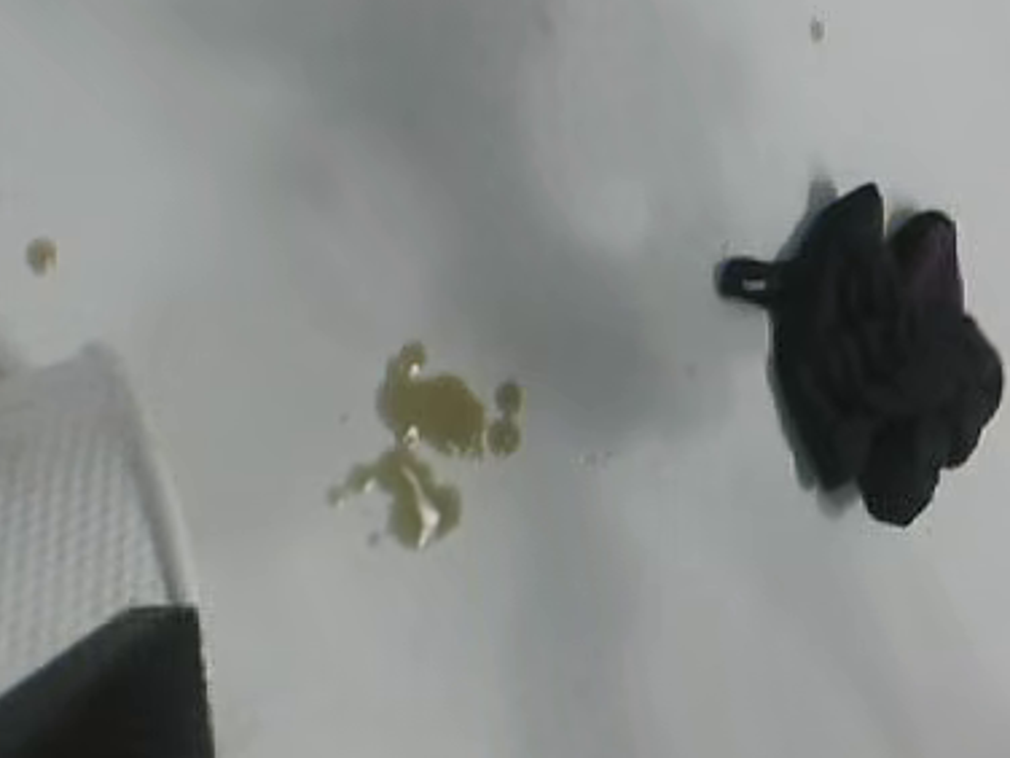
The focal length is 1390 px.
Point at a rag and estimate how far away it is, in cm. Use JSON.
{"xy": [882, 353], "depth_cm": 48.2}
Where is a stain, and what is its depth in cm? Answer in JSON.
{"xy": [433, 404], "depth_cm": 40.0}
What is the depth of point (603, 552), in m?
0.443
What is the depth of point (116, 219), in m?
0.337
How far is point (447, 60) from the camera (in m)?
0.398
